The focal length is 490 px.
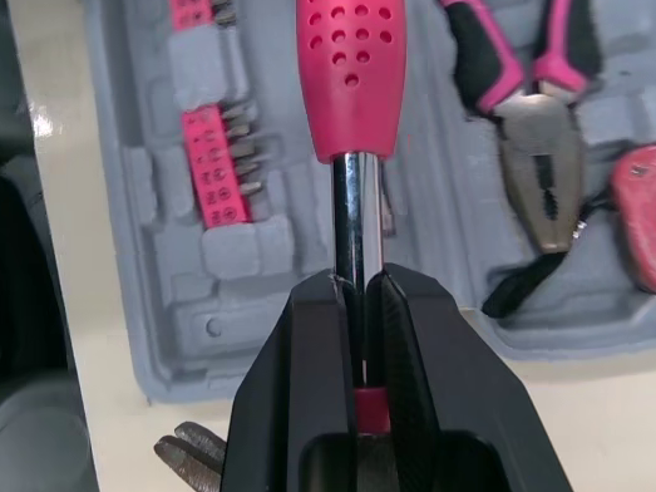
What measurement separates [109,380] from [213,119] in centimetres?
12.0

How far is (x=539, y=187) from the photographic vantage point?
0.569 feet

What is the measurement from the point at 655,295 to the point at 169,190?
0.180m

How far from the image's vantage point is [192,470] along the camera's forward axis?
8.5cm

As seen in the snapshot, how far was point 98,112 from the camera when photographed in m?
0.194

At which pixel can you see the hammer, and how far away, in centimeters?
[351, 47], 9.6 centimeters

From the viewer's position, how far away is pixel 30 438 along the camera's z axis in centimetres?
27.8

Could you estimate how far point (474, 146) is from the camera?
17.8 centimetres

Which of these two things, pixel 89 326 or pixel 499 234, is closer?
pixel 499 234

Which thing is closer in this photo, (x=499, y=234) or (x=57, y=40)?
(x=499, y=234)

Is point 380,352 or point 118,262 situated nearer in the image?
point 380,352

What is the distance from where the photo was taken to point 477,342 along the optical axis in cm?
7.1

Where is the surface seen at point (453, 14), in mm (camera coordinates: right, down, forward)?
(46, -85, 179)

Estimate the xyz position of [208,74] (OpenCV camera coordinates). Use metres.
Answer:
(-0.047, -0.067, 0.188)

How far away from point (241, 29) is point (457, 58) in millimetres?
84

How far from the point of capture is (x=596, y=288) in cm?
17.4

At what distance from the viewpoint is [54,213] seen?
21.2cm

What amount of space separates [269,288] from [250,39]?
98mm
